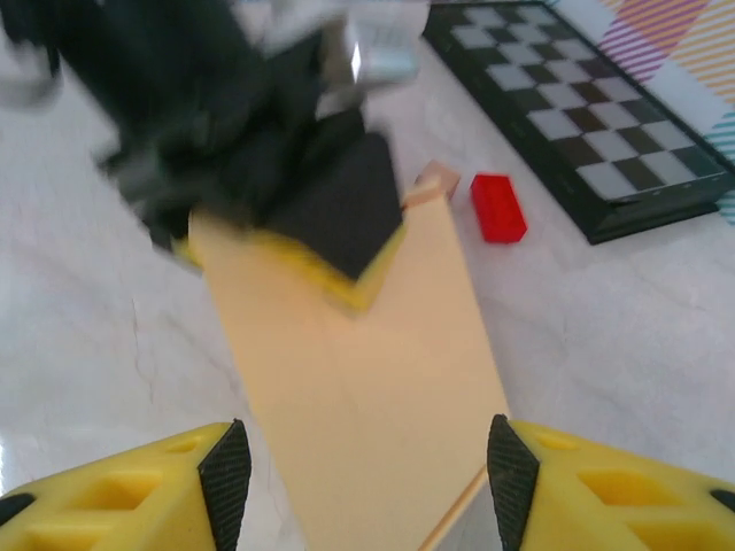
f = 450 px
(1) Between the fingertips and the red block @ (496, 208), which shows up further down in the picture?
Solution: the fingertips
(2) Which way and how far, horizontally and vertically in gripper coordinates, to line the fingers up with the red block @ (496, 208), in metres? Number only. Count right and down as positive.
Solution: (0.111, 0.044)
